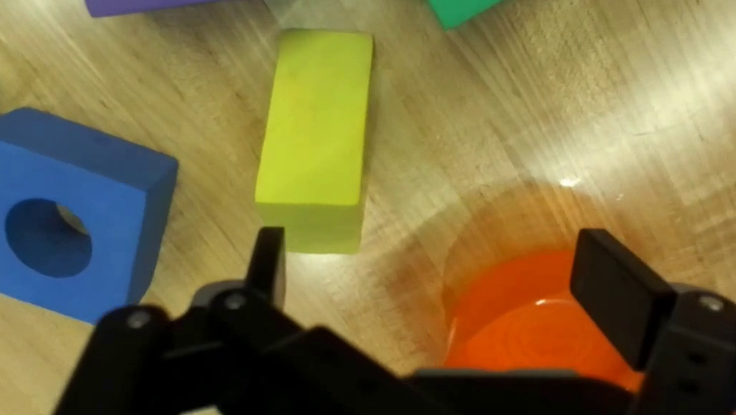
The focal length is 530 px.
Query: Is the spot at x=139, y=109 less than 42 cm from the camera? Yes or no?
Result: yes
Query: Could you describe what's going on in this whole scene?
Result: A black two-fingered gripper reaches in from the bottom of the view, above several colourful objects. A yellow block, a blue block with a hole and a see-through orange round object are in view, while purple and green pieces peek in at the top edge.
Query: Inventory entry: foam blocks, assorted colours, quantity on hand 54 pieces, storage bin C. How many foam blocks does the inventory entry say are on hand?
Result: 54 pieces
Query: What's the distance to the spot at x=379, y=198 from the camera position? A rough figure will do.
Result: 24 cm
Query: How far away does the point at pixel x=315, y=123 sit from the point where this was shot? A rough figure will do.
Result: 20 cm
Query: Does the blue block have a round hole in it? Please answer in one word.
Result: Yes
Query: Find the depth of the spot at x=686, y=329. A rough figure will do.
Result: 10 cm
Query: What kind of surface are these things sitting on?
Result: A light wood-grain surface
